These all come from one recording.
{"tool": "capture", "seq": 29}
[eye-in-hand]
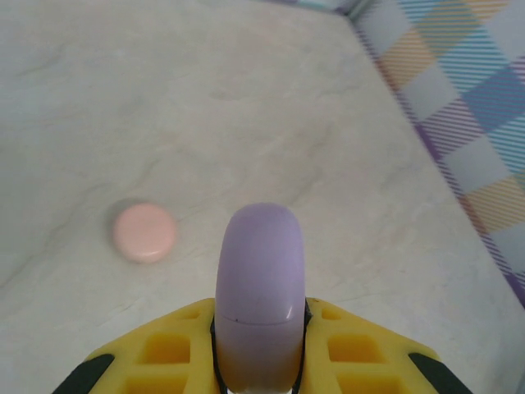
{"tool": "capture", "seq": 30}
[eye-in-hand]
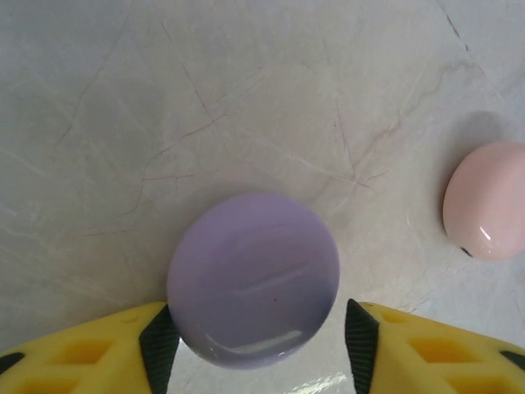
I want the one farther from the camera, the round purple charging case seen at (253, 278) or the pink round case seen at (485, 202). the pink round case
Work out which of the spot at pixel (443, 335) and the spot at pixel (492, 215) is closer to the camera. the spot at pixel (443, 335)
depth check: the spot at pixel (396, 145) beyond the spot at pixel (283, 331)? yes
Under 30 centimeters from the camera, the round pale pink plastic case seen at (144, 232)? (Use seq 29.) yes
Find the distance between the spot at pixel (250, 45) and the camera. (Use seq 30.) around 8.9 centimeters
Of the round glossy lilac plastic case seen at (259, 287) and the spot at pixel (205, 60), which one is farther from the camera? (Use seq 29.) the spot at pixel (205, 60)
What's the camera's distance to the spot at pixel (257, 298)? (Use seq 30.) around 8.0 centimeters
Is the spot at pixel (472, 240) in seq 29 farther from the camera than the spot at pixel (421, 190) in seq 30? yes
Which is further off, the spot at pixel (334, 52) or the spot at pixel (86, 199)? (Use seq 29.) the spot at pixel (334, 52)
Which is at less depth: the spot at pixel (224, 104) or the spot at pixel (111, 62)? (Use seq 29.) the spot at pixel (111, 62)
